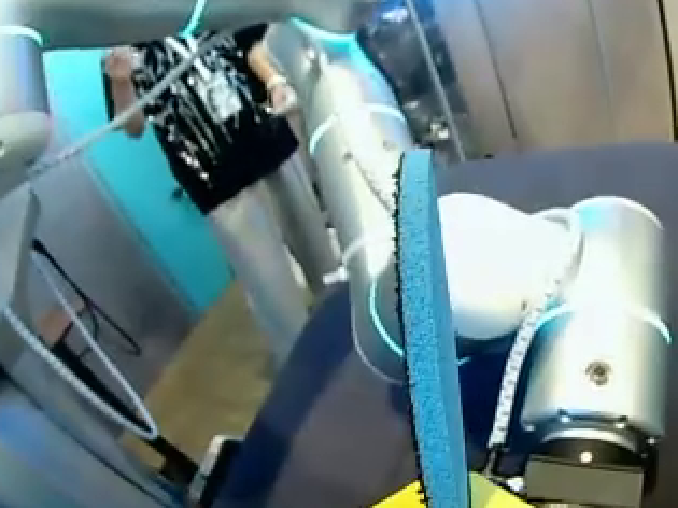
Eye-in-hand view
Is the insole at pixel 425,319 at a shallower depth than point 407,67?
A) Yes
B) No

A) Yes

